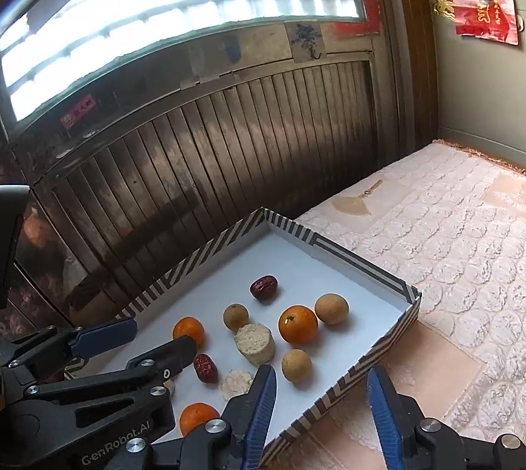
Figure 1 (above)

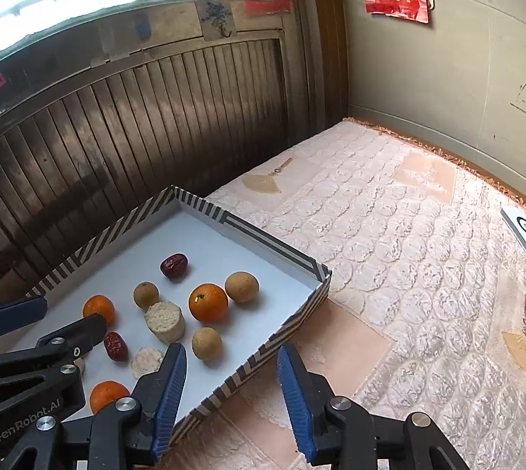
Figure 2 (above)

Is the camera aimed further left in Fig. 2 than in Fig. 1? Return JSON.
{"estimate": "no"}

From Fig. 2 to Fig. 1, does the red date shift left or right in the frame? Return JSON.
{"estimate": "right"}

